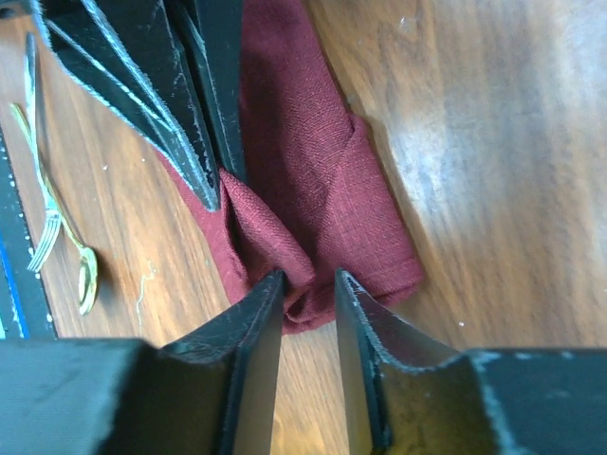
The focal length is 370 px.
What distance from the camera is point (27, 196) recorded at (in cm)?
34.6

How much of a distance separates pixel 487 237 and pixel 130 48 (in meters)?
0.130

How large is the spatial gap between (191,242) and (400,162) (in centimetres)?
13.8

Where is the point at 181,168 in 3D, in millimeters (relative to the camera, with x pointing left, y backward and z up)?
(51, -145, 25)

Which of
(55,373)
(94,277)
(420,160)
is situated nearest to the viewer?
(55,373)

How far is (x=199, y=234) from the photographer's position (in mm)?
224

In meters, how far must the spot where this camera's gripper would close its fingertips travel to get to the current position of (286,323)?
0.032

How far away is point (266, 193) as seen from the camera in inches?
6.72

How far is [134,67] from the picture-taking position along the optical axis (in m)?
0.098

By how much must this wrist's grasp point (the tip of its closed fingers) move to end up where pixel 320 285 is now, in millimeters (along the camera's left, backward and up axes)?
(-5, -9, -4)

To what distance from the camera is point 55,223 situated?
1.042ft

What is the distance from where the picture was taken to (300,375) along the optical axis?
0.646ft

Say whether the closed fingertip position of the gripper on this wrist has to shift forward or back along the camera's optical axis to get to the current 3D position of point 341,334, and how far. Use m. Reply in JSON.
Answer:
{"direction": "back", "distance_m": 0.031}

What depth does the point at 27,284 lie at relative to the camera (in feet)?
1.205

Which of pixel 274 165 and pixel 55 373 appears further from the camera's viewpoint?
pixel 274 165

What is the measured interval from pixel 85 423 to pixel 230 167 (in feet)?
0.381

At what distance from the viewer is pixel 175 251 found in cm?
23.8

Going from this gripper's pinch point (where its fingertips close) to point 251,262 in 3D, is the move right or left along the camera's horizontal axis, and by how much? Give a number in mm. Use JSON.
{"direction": "left", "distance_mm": 22}

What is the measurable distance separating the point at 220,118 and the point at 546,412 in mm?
117

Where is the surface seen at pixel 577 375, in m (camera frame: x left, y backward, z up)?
(-0.023, -0.032, -0.012)

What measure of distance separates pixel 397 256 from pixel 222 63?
91 millimetres

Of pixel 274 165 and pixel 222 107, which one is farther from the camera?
pixel 274 165

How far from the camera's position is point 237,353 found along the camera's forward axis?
0.229ft

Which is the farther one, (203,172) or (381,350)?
(203,172)

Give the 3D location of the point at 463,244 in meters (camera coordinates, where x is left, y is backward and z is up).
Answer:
(-0.059, -0.144, -0.004)

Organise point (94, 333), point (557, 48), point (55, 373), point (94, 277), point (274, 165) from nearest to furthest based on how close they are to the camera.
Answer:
point (55, 373)
point (557, 48)
point (274, 165)
point (94, 277)
point (94, 333)
